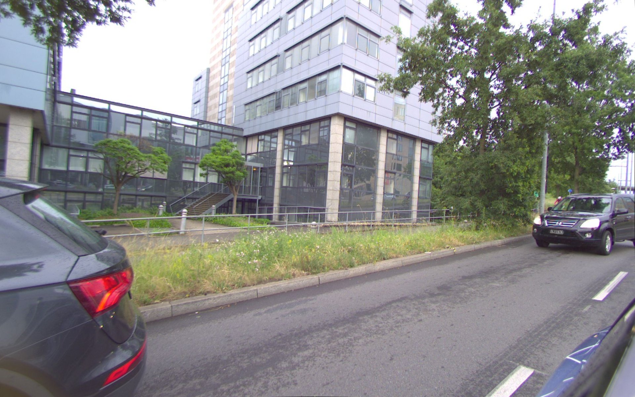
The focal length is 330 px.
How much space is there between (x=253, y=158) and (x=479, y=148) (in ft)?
80.0

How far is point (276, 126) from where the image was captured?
30.0 metres

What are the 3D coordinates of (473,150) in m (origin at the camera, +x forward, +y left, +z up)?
(14.37, -7.02, 1.85)

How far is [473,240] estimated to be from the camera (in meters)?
9.82

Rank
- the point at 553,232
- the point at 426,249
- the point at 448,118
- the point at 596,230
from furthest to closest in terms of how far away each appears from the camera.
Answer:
the point at 448,118 → the point at 553,232 → the point at 596,230 → the point at 426,249

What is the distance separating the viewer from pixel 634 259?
808 cm

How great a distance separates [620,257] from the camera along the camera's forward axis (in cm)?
827

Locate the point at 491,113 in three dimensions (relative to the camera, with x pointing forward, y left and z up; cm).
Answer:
(1284, -698, 305)

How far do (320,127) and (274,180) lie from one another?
7.43 meters

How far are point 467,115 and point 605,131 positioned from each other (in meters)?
17.0

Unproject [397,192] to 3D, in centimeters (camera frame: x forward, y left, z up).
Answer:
(2872, -737, 19)

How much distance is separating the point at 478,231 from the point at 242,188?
76.8 ft

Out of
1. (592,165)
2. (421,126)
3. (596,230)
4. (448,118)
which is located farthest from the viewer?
(421,126)

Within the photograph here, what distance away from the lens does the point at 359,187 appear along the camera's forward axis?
25798 mm

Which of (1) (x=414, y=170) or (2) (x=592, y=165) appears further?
(1) (x=414, y=170)

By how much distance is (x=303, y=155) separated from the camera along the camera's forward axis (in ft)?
89.4

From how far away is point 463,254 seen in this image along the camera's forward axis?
8498 millimetres

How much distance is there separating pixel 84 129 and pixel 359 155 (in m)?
22.5

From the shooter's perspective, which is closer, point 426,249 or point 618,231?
point 426,249

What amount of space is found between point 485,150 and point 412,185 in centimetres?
1743

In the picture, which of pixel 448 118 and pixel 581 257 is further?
pixel 448 118

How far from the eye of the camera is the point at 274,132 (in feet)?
106

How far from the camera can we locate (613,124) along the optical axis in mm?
21251
